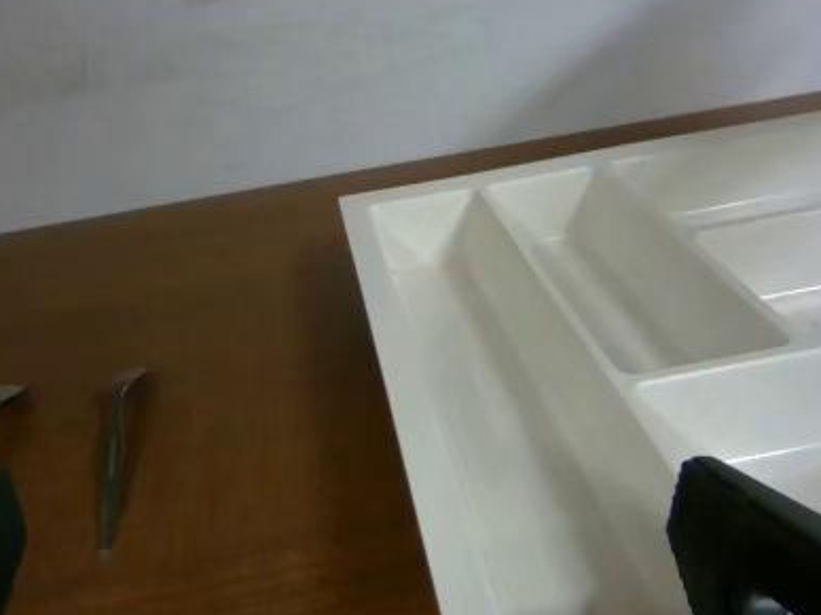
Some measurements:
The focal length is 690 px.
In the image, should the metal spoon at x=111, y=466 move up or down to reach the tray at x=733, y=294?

up

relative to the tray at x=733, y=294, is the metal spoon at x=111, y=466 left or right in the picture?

left

